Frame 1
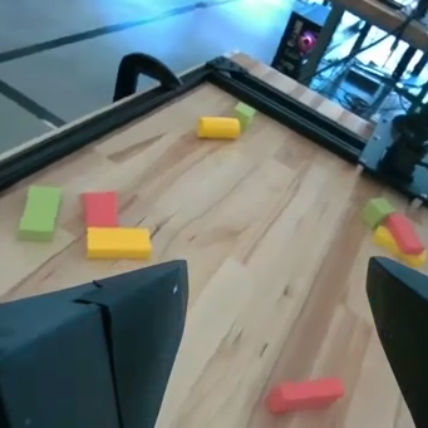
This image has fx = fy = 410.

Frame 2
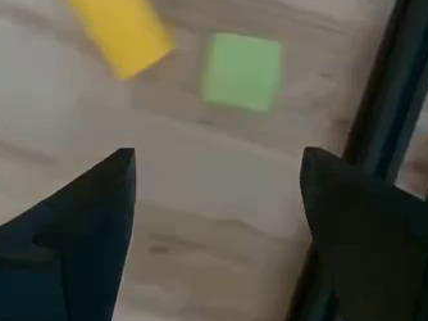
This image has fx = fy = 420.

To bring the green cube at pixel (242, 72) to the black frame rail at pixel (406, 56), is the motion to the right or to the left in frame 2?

Right

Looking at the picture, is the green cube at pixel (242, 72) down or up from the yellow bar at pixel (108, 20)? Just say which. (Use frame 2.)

Down

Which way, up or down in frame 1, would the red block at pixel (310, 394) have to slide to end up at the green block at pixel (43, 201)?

Up

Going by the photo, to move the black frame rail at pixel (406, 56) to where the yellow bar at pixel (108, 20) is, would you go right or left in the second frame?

Left

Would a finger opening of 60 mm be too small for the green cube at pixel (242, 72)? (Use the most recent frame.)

No

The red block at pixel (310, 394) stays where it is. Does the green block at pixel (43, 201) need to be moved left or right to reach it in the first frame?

Right

